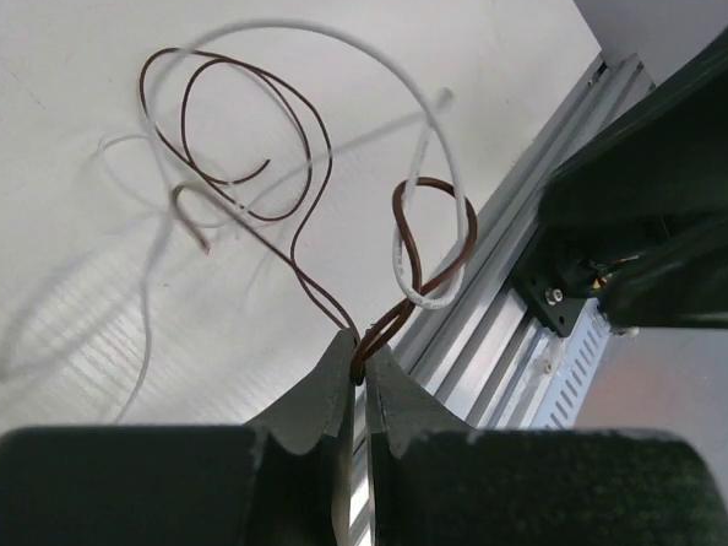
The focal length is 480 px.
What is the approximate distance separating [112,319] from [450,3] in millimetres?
354

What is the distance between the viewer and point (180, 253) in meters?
0.23

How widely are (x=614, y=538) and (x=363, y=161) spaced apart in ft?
0.95

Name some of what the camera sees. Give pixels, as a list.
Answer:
- white cable (337, 33)
- brown cable (316, 144)

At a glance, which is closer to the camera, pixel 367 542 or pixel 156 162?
pixel 367 542

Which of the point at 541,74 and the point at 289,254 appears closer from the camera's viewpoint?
the point at 289,254

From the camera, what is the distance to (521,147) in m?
0.41

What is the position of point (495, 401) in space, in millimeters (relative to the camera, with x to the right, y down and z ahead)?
(90, 88, 326)

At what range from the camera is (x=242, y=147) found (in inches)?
10.19

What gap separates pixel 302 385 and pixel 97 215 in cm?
16.2

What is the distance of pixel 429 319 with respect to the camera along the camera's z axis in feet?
1.03

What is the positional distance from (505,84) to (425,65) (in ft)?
0.30

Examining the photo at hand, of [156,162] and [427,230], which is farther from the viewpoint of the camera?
[427,230]

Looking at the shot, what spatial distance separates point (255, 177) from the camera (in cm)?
26.0

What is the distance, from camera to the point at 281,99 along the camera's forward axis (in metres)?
0.28

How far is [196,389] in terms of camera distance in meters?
0.22

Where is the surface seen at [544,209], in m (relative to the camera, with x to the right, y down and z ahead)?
(0.042, -0.015, 0.112)

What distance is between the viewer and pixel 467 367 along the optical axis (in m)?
0.32
